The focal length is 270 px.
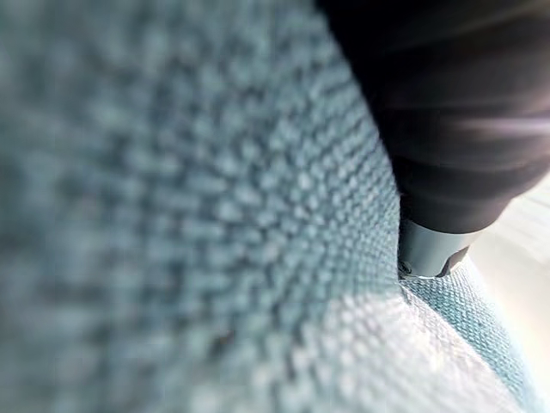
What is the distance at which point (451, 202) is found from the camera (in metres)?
0.07

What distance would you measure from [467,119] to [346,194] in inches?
1.10

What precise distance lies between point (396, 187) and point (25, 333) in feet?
0.28

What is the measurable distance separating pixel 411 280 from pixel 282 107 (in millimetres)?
75

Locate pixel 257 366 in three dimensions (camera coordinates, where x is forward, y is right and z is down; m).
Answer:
(0.045, -0.004, 0.024)

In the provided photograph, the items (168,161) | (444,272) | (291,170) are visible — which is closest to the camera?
(168,161)

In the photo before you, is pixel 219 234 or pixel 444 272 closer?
pixel 219 234

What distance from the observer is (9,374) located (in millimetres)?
36

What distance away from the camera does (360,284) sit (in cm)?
6.4

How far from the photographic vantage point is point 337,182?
0.07 m

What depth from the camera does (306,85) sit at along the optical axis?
0.177 ft

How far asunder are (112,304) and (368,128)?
0.06 meters

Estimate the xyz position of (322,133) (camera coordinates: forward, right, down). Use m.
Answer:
(0.060, 0.009, -0.020)

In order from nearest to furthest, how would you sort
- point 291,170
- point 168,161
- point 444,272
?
point 168,161
point 291,170
point 444,272

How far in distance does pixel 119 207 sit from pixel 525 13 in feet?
0.21

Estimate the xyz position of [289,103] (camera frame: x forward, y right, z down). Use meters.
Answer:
(0.057, 0.002, -0.025)

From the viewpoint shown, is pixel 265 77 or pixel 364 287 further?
pixel 364 287

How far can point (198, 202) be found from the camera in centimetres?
4.2

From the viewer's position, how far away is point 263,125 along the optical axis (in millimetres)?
58

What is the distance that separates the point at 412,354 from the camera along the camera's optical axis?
0.06 meters

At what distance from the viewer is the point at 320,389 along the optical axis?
4.7 cm

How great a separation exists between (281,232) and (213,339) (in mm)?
25
